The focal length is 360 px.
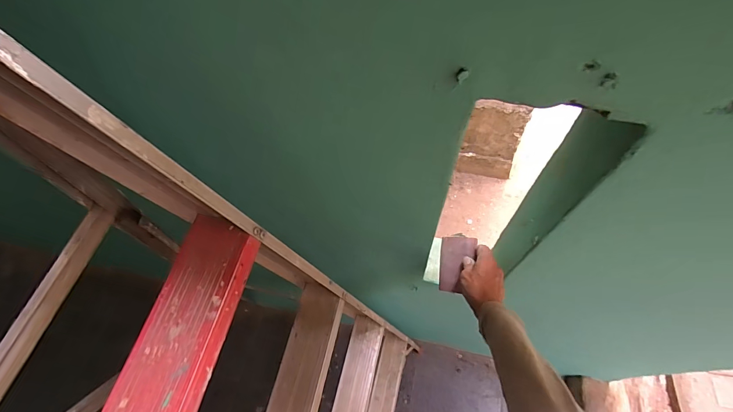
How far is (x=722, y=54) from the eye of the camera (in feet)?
2.757

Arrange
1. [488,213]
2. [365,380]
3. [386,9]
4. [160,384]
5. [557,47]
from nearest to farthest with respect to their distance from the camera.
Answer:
[160,384]
[386,9]
[365,380]
[557,47]
[488,213]

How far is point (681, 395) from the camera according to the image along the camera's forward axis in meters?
1.197

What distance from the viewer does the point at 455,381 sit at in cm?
125.1

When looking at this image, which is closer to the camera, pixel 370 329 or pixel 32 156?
pixel 32 156

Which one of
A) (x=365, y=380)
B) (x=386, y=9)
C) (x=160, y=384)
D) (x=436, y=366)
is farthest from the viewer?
(x=436, y=366)

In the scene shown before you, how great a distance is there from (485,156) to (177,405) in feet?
4.840

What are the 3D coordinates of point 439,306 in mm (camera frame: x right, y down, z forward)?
(267, 367, 1307)

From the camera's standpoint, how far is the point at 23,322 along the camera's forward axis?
1.206 feet

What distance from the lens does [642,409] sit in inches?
46.57

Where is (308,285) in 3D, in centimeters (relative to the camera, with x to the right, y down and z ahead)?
(-10.5, 14.3, 64.2)

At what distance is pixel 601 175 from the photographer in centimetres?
34.4

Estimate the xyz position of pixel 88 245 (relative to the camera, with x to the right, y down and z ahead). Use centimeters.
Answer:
(-32.9, 4.7, 42.3)

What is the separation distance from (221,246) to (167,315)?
84mm

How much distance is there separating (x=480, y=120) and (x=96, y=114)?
4.385 feet

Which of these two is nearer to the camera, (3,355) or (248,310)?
(3,355)

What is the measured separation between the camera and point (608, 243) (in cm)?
119.7

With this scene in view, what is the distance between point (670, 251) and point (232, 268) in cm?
119.8

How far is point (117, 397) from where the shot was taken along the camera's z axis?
0.324 m

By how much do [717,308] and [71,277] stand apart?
1.343 meters

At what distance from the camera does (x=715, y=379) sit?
120.2cm

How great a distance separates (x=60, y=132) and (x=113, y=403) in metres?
0.240

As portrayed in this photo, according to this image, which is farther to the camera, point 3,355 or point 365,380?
point 365,380
